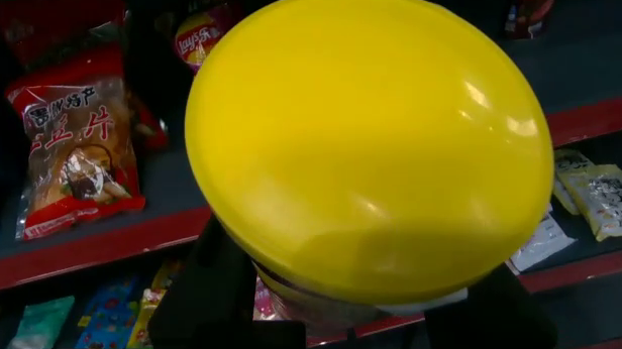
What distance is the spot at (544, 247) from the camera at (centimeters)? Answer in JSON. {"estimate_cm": 66.5}
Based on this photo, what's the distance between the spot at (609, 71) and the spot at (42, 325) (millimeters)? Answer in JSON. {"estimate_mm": 1167}
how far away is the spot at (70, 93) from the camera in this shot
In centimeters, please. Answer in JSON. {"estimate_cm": 44.8}
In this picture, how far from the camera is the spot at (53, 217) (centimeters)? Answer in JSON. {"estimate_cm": 40.6}
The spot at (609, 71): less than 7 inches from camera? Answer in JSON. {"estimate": false}
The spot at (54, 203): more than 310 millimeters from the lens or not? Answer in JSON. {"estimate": true}
